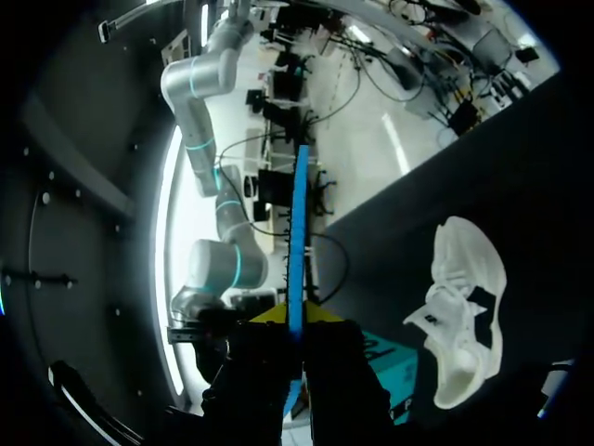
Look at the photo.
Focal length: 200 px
Is the surface at <422, 231> nearer to the point the photo was taken from than the surface at <393, 100>?
yes
Which one is more distant from the lens: the surface at <352, 102> or the surface at <175, 206>?
the surface at <175, 206>
farther from camera: the surface at <443, 203> than the surface at <438, 358>?
yes
What distance separates the surface at <443, 203> from the surface at <175, 206>?
353 cm
